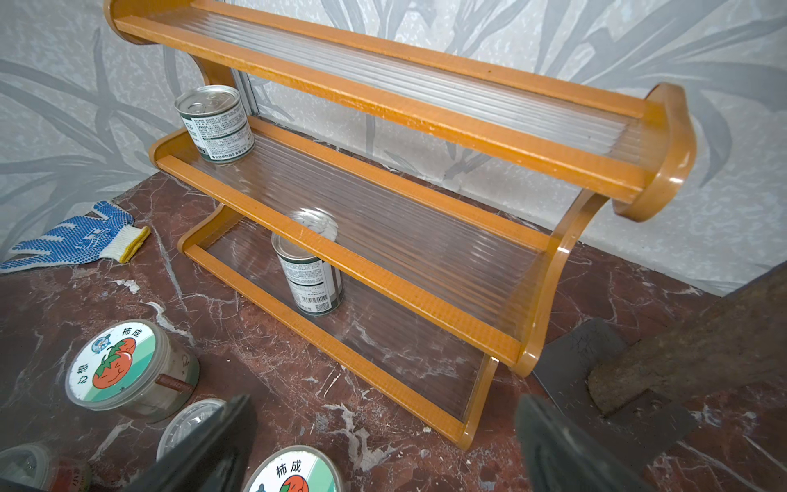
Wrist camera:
- What advance is still needed to bring the fingertips level with the jar at (x=132, y=373)? In cm, please.
- 13.1 cm or so.
- Whether the jar at (x=132, y=373) is to the gripper's right.
- No
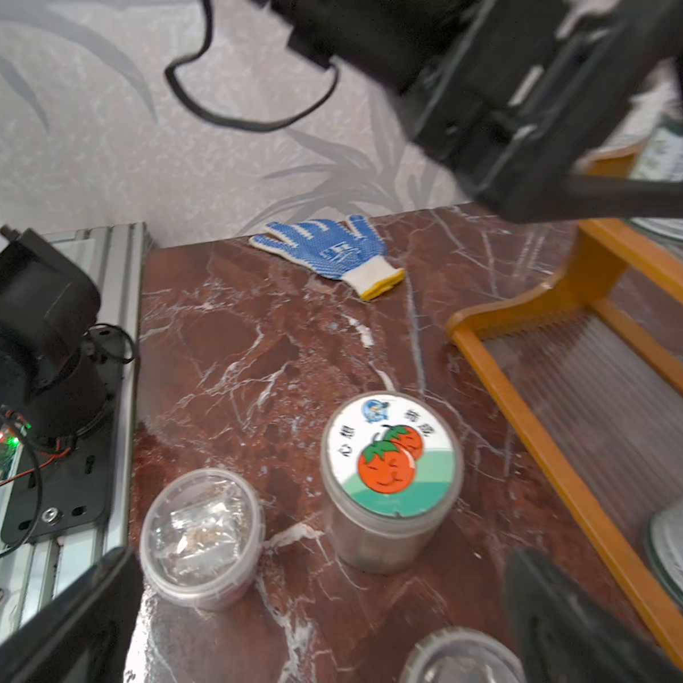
- What advance is still needed to bring the fingertips level with the blue dotted glove? In cm, please.
- 44.5 cm or so.
- Whether the blue dotted glove is to the gripper's right.
- Yes
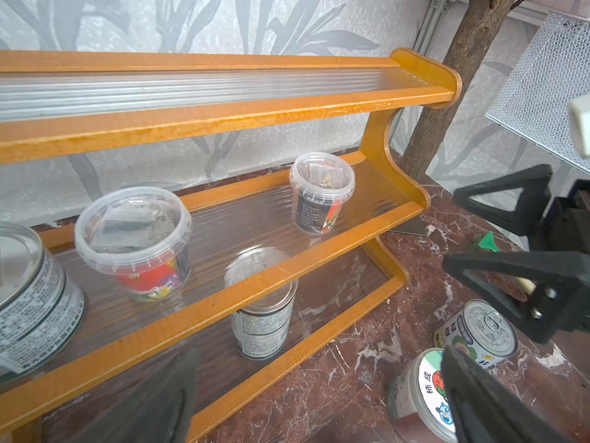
- What advance is still needed to bring the fingertips level with the silver tin at (x=25, y=305)? In cm, please.
- 4.5 cm or so.
- Whether the silver tin at (x=25, y=305) is to the gripper's right.
- No
